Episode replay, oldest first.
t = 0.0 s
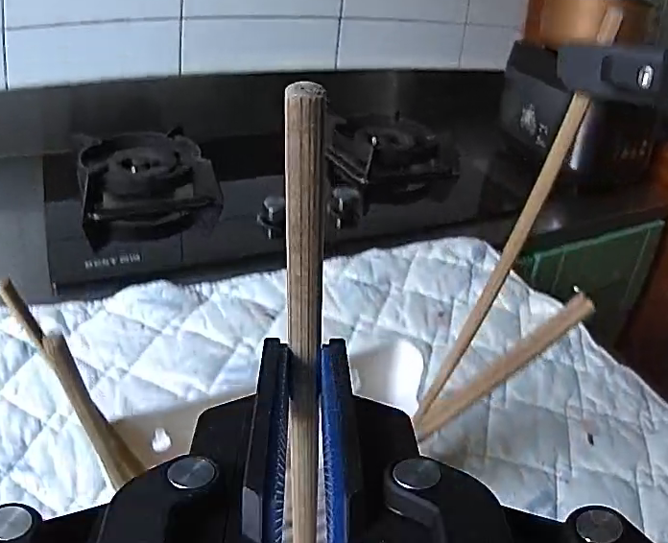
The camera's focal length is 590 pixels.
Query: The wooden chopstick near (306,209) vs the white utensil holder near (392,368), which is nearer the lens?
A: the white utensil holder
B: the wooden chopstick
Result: B
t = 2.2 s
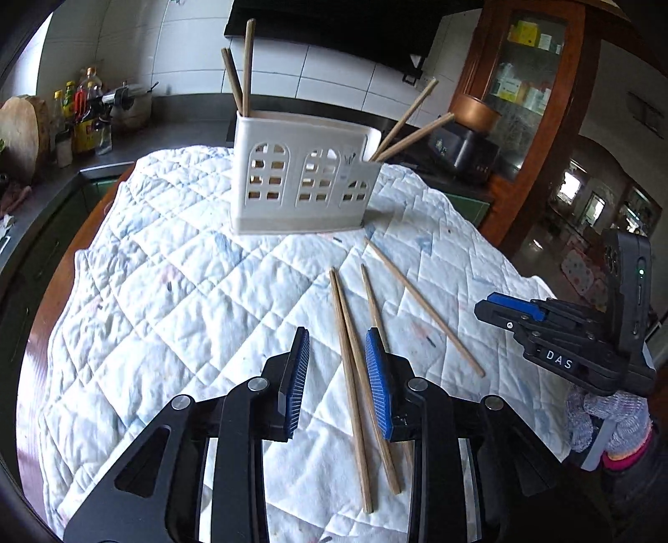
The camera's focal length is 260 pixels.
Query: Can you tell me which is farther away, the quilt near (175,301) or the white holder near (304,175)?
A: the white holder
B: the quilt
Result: A
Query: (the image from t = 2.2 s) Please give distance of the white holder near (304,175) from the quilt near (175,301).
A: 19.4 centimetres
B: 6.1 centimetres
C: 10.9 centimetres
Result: A
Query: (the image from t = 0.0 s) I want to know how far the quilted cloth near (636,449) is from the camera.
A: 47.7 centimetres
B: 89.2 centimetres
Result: A
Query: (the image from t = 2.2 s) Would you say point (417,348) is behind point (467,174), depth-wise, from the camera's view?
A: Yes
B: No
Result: B
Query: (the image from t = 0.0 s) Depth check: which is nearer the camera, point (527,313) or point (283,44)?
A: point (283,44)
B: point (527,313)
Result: B
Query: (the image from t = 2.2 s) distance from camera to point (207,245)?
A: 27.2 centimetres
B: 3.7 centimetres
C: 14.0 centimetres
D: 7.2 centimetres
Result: A
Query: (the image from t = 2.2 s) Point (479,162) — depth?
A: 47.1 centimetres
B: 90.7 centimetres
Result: B
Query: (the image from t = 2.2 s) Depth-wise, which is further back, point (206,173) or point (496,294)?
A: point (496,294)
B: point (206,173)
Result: B
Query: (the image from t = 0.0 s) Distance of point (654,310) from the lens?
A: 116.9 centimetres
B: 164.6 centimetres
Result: A
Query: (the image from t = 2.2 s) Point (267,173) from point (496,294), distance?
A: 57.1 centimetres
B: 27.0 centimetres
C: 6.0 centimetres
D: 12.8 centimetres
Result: B
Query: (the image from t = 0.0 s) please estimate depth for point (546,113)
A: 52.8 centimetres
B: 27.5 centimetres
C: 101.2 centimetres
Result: C
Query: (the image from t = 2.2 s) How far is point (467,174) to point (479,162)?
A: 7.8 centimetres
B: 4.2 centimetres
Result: A
